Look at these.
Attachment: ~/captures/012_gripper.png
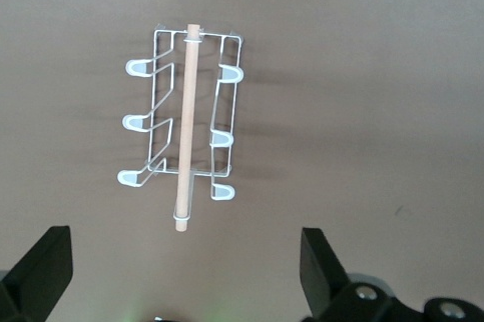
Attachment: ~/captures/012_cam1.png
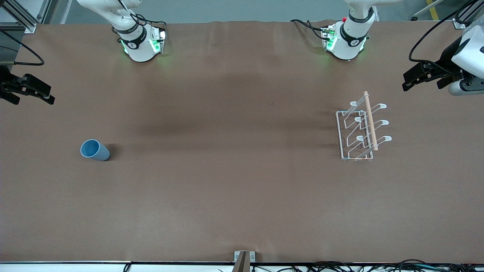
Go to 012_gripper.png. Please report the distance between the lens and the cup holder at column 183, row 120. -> approximately 0.446 m
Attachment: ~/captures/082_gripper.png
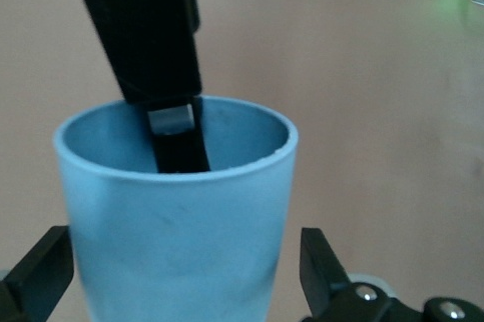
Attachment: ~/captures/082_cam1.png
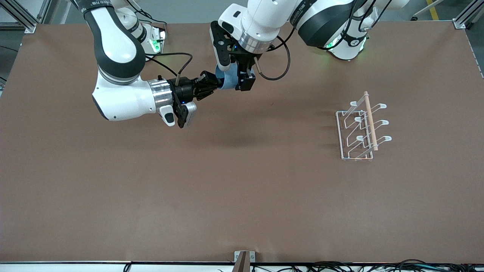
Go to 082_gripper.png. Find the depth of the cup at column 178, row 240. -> approximately 0.121 m
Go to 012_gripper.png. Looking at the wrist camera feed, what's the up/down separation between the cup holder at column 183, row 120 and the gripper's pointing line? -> up by 0.019 m
